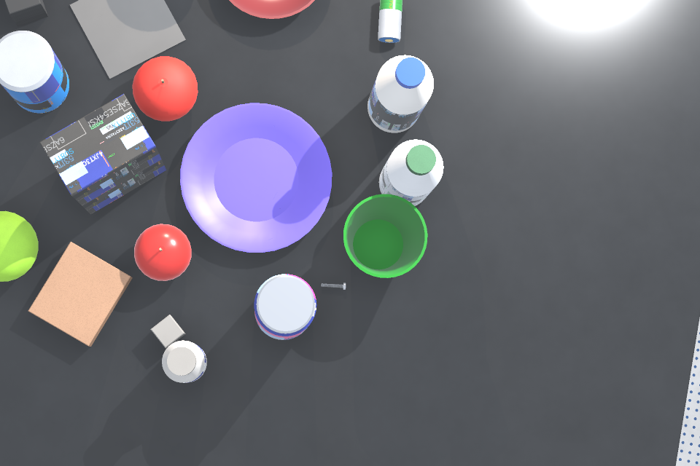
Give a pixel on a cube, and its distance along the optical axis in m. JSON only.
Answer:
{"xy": [168, 331], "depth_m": 1.500}

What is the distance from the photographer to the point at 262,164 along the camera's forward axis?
1.549 metres

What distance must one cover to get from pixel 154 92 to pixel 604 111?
520mm

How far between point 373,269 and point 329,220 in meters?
0.075

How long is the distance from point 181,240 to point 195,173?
87mm

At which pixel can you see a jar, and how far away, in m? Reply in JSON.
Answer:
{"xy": [284, 306], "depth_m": 1.391}

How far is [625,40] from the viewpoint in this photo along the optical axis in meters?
1.597

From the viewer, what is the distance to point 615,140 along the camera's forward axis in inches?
62.33

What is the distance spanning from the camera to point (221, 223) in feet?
5.022

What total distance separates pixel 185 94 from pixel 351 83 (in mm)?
198

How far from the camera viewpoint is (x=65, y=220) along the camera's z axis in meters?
1.532

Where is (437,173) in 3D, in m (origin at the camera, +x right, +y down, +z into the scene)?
(0.093, -0.063, 1.435)

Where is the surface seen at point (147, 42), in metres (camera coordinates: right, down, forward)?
(-0.231, -0.218, 1.558)

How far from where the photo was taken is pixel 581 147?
1.580 metres

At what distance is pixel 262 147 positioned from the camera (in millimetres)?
1552

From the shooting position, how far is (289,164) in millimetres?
1551
